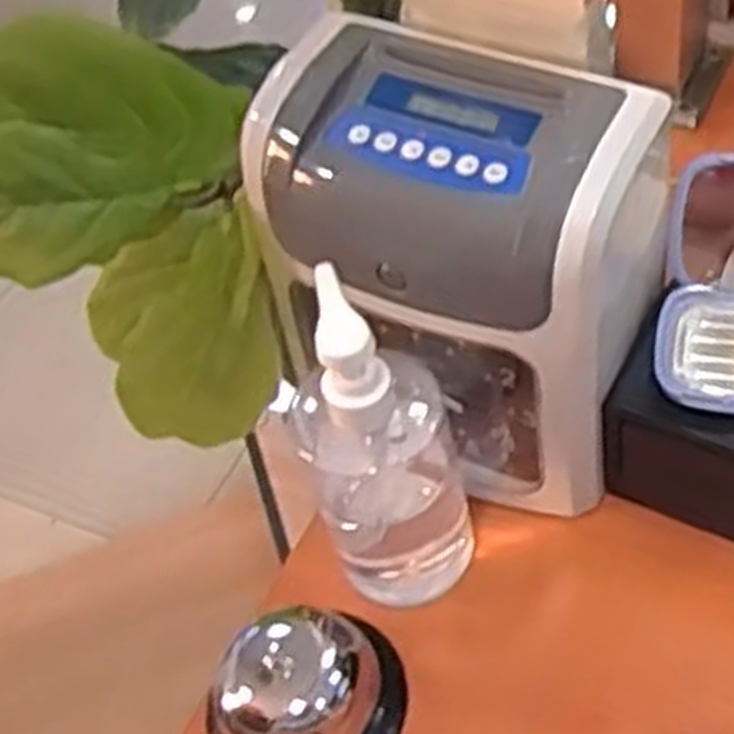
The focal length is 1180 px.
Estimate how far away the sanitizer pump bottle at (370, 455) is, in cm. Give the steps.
Edge pixels: (320, 262), (425, 603)
Real size: about 17.1 cm
Size in pixels = sqrt((425 - 320)^2 + (603 - 262)^2) = 357 px
Distance from the camera = focal length * real size / size in pixels = 1180 * 17.1 / 357 = 56.5 cm
